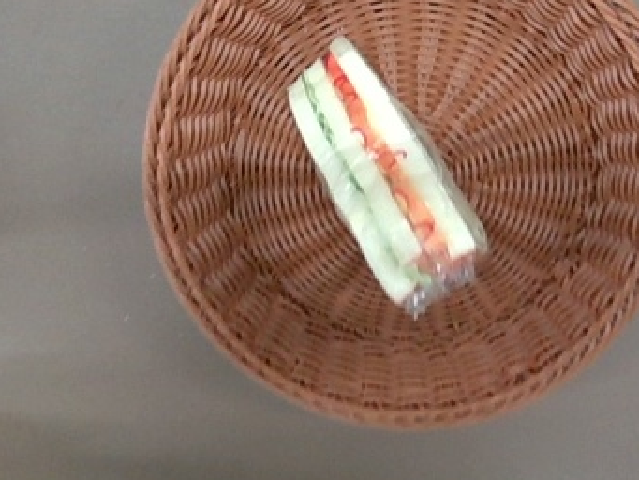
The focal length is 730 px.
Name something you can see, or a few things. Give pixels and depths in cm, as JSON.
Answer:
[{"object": "basket", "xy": [574, 74], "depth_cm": 40.7}, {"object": "sandwich", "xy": [386, 177], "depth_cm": 34.8}]

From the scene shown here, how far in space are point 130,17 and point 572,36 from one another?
9.91 inches

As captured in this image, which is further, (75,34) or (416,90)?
(75,34)

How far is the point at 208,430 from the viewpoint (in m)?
0.510

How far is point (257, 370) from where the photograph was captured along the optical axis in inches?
17.04

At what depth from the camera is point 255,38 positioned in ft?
1.338

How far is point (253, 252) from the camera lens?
1.505ft

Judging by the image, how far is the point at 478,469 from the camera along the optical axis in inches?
19.67

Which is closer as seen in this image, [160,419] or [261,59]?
[261,59]

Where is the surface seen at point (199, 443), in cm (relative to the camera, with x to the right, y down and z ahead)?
(-8.3, 14.3, 51.4)

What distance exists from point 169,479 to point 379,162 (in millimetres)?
302

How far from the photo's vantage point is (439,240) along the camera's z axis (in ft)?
1.073

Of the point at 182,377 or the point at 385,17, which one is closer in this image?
the point at 385,17

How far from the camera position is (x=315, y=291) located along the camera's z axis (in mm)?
459

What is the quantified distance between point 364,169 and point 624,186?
158mm

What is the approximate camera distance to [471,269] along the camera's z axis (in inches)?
13.01

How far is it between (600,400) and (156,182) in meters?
0.320

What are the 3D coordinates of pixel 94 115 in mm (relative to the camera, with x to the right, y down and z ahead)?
(-134, -75, 456)
